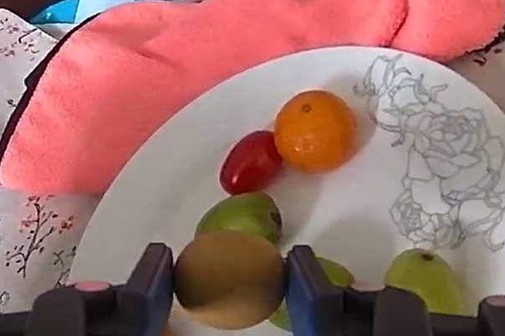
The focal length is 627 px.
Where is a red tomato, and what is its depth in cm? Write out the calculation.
Pixel: (252, 159)
Endpoints: (219, 175), (279, 153)
Span in pixels = sqrt((279 - 219)**2 + (175 - 153)**2) = 64 px
True span ~ 2.6 cm
Depth = focal length * true span / span in pixels = 627 * 2.6 / 64 = 25.5 cm
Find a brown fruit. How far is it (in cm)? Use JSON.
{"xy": [231, 279], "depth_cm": 12.9}
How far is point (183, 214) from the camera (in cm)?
27.7
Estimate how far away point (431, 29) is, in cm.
24.8
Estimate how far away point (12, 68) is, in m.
0.46
